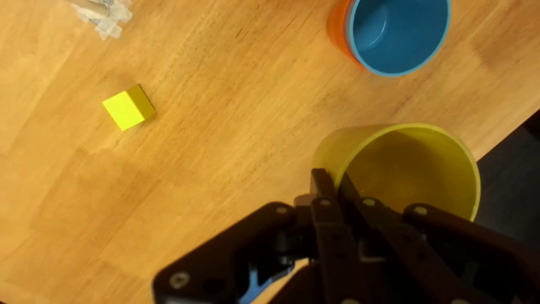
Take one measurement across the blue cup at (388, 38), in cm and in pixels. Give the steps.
True size ≈ 7.5 cm
Opposite edges: (346, 38), (444, 38)
Size in the image = 444 − 346 = 98 px
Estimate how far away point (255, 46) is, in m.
0.328
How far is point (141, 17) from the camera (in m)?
0.307
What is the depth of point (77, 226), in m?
0.396
